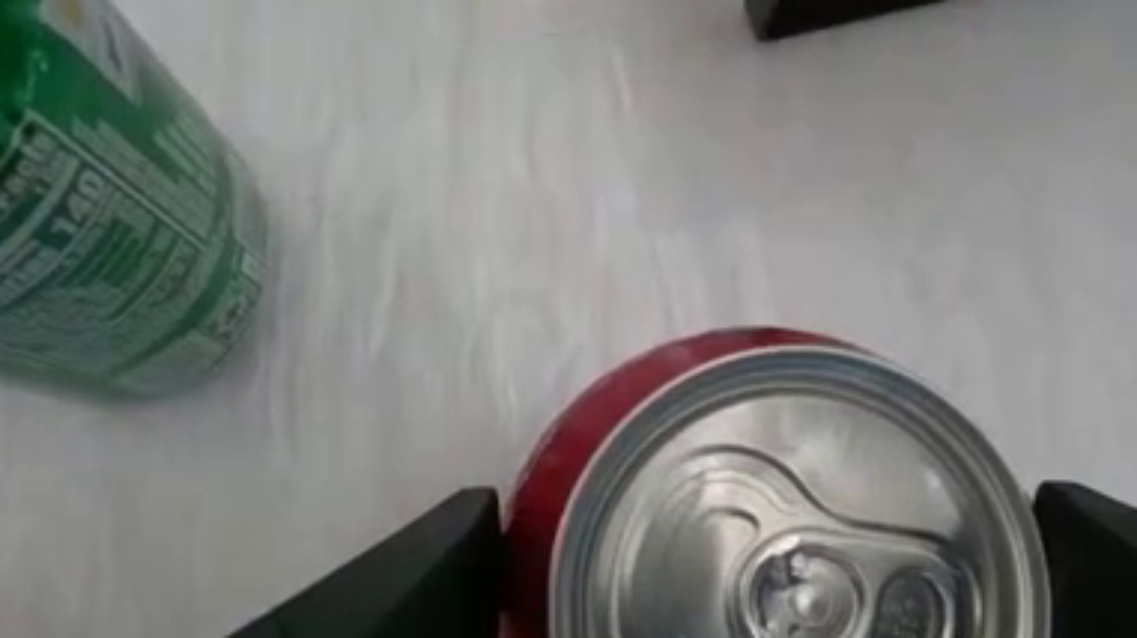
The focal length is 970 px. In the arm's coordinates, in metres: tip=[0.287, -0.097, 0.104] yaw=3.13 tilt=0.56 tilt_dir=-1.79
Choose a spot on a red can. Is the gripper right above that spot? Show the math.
Red can: at (795, 603)
Spot straight below the gripper: (771, 549)
Gap right in the image: about 0.000 m
Gap up in the image: about -0.005 m
Image right, in the arm's axes = (cos(yaw), sin(yaw)) = (cos(3.13), sin(3.13)) = (-1.000, 0.012)
Image up, in the arm's axes = (-sin(yaw), cos(yaw)) = (-0.012, -1.000)
Move = gap right * image right + gap up * image up = 0.000 * (-1.000, 0.012) + (-0.005) * (-0.012, -1.000) = (0.000, 0.005) m
New position = tip + move = (0.287, -0.097) + (0.000, 0.005) = (0.287, -0.092) m
Length of the move = sqrt(0.000^2 + 0.005^2) = 0.005 m
Lined up (within 0.02 m)? 0.005 < 0.02, so yes
